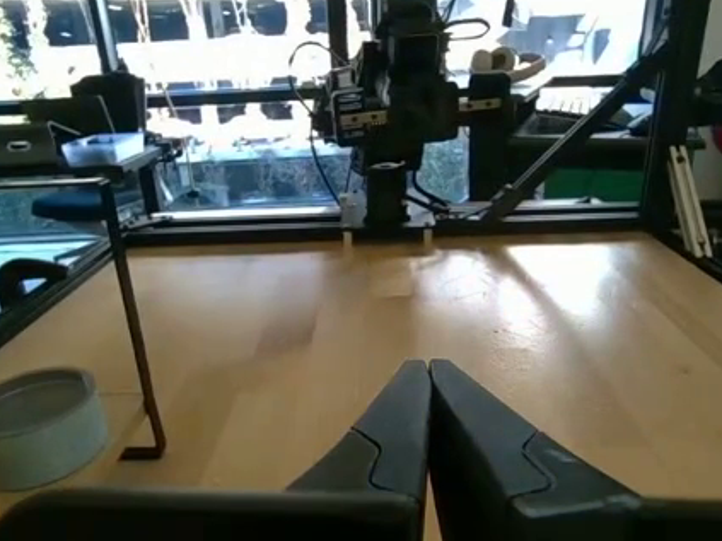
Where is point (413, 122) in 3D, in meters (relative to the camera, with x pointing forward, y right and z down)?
(0.547, 0.052, -0.145)

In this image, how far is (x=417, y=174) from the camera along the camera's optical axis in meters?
0.76

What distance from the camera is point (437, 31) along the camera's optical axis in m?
0.56

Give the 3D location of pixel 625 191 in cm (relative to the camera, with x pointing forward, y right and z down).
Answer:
(105.8, 51.1, -15.1)

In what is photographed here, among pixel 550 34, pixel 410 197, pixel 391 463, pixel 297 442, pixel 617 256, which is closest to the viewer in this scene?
pixel 391 463

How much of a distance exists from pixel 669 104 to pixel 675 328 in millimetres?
352

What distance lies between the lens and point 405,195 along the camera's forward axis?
0.74 m

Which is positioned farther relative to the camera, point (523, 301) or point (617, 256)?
point (617, 256)

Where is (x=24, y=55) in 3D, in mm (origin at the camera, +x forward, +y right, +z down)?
(2816, -1688, -1078)

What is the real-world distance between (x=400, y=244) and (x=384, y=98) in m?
0.21

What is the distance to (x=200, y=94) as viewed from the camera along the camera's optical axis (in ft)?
9.66

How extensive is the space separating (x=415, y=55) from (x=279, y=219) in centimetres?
33.8

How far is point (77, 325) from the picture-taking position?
1.794ft

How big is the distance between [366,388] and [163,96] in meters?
2.90

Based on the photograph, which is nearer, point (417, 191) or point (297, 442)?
point (297, 442)

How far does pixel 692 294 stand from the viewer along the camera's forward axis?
55.1 cm

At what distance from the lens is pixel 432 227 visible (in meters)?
0.75

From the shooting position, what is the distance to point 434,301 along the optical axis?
56.2 centimetres

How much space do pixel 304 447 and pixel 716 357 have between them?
0.34m

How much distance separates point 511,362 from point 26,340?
1.450 ft

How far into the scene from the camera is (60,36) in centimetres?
280.5

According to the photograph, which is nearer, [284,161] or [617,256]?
[617,256]

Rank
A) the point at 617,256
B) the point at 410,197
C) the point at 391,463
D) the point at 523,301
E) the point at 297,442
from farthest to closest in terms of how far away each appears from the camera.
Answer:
1. the point at 410,197
2. the point at 617,256
3. the point at 523,301
4. the point at 297,442
5. the point at 391,463
